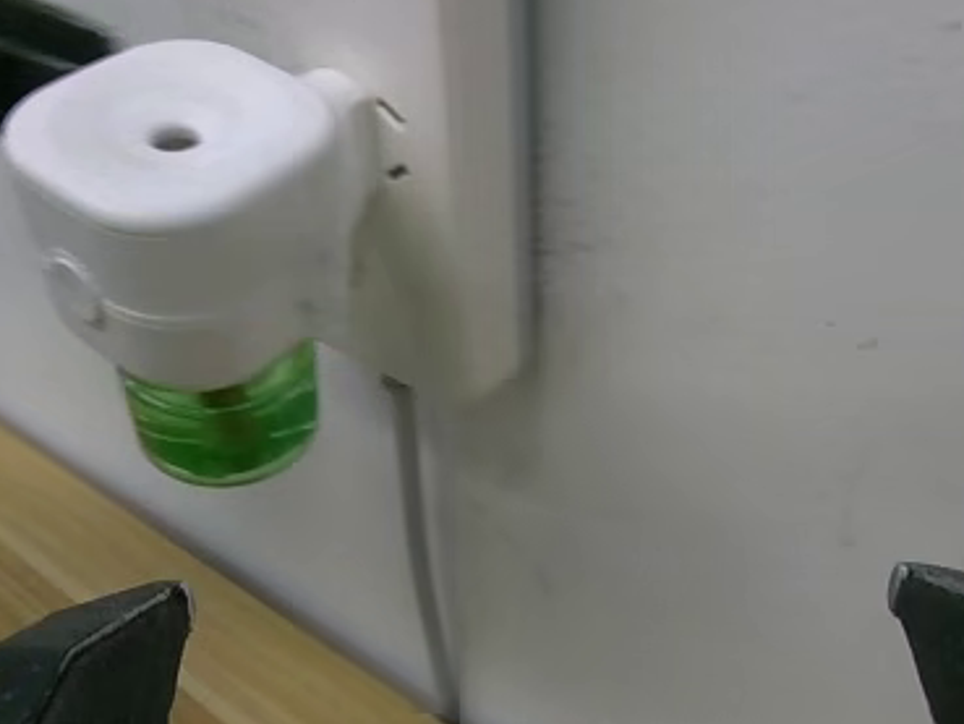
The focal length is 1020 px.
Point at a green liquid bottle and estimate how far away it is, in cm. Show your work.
Location: (231, 437)
Edges: (138, 437), (316, 406)
Span in pixels = sqrt((316 - 138)**2 + (437 - 406)**2) = 181 px
True span ~ 4.0 cm
Distance = focal length * true span / span in pixels = 1020 * 4.0 / 181 = 22.5 cm
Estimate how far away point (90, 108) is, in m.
0.177
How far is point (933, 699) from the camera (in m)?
0.098
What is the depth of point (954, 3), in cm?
16.1
